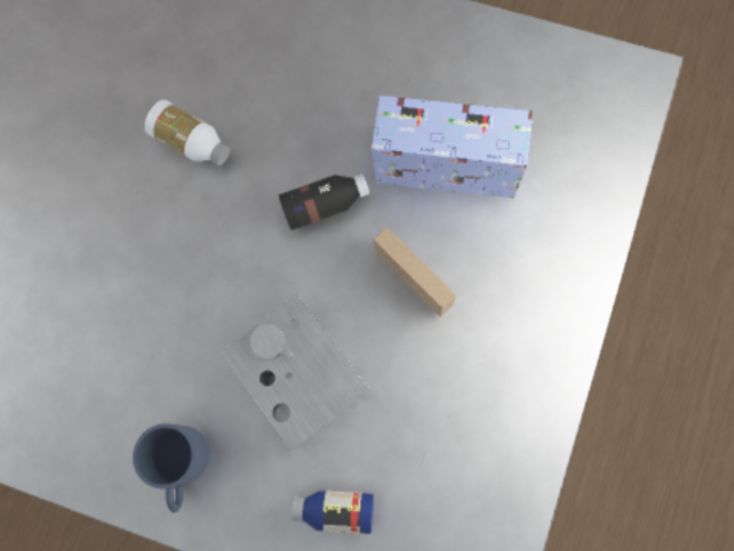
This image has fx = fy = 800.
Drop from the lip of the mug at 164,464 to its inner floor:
65 mm
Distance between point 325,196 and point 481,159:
221 mm
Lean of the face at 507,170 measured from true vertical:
1 deg
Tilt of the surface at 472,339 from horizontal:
0 deg
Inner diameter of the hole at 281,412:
24 mm
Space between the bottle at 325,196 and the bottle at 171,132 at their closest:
100 mm
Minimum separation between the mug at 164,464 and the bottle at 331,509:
129 mm
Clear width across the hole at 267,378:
21 mm
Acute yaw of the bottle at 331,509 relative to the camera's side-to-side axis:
3 deg
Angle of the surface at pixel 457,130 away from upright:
90 deg
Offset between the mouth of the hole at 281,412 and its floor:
24 mm
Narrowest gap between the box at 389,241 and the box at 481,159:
82 mm
